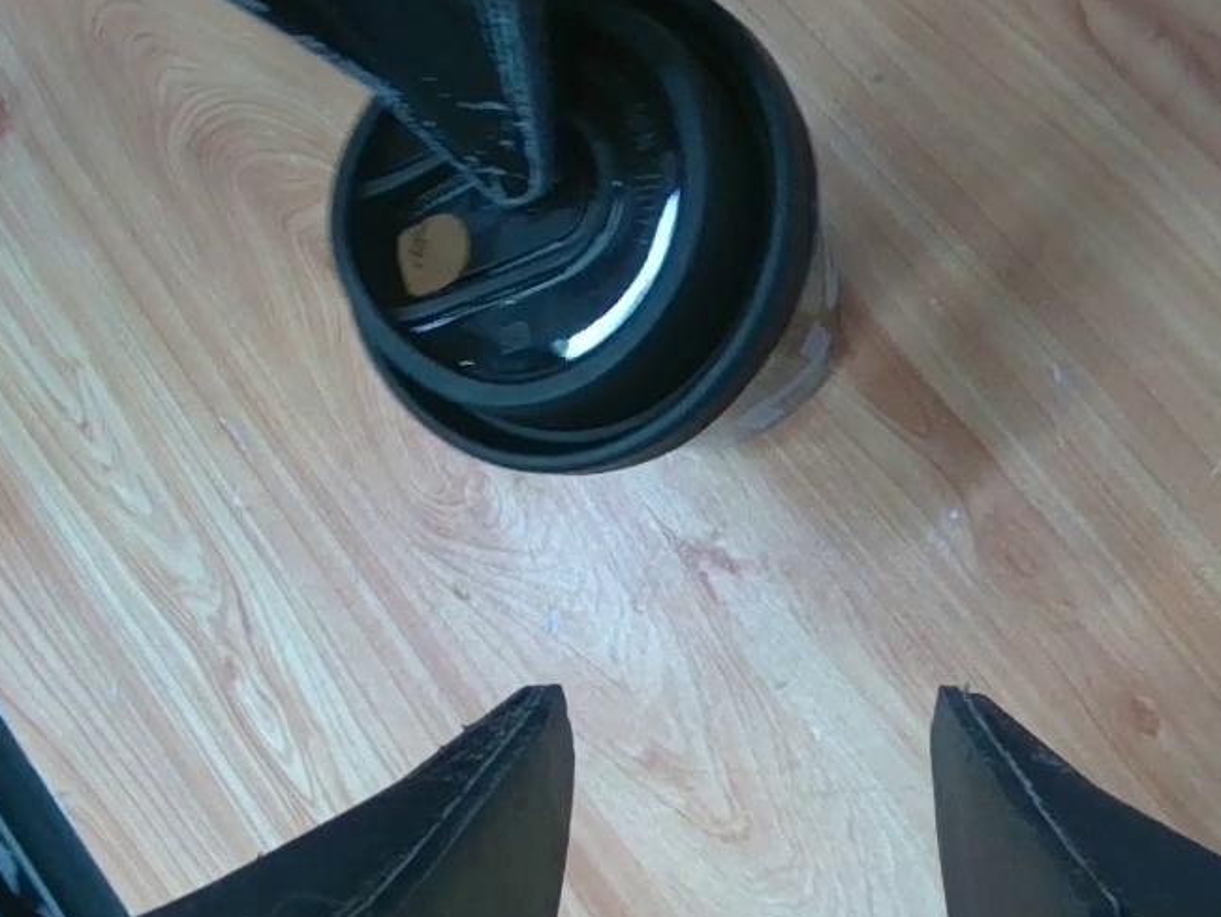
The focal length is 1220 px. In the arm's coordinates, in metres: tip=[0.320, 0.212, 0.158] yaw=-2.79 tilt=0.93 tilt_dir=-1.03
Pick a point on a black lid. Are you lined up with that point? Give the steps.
Black lid: pixel (571, 316)
Where the gripper would land if lowered vertically: (910, 660)
Gap right in the picture ≈ -0.039 m
Gap up in the picture ≈ 0.060 m
Picture right, in the arm's axes = (cos(yaw), sin(yaw)) = (cos(-2.79), sin(-2.79)) = (-0.939, -0.344)
Picture up, in the arm's axes = (-sin(yaw), cos(yaw)) = (0.344, -0.939)
Move = gap right * picture right + gap up * picture up = -0.039 * (-0.939, -0.344) + 0.060 * (0.344, -0.939) = (0.057, -0.043) m
Goal = tip + move = (0.320, 0.212) + (0.057, -0.043) = (0.377, 0.169) m
Distance to move = sqrt(0.057^2 + (-0.043)^2) = 0.071 m
Lined up (within 0.02 m)? 0.071 >= 0.02, so no
